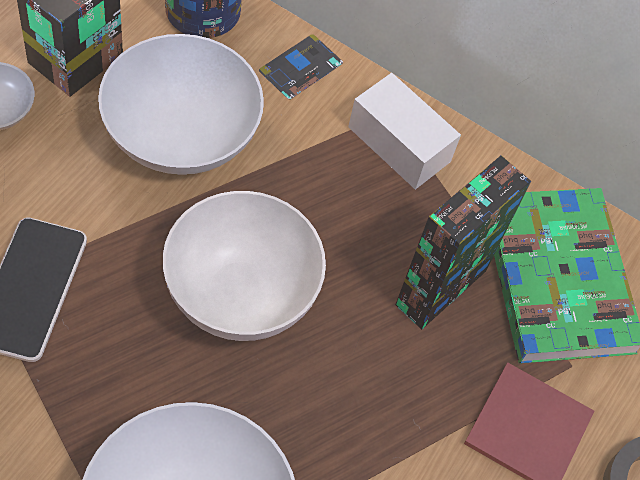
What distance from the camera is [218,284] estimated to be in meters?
1.18

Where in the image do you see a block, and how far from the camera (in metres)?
(403, 130), 1.243 metres

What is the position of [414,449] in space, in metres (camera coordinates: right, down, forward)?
(0.091, 0.202, 1.124)

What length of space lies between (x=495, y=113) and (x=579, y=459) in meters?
0.64

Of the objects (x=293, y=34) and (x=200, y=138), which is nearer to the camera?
(x=200, y=138)

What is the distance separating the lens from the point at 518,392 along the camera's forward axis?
3.794ft

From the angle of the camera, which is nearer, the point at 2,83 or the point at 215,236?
the point at 215,236

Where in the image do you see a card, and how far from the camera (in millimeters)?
(300,66), 1338 millimeters

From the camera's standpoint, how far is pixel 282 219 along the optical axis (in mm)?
1182

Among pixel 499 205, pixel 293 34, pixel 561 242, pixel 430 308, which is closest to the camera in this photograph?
pixel 499 205

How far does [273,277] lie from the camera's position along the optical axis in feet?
3.91

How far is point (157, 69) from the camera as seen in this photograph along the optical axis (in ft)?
4.21

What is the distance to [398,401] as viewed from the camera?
45.16 inches

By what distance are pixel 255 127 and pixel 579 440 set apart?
0.46 metres

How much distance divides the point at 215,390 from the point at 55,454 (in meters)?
0.16

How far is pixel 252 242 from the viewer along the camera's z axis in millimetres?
1201

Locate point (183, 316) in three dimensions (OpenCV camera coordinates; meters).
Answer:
(-0.137, 0.077, 1.166)

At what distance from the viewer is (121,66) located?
1.25 m

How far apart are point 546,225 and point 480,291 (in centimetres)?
10.2
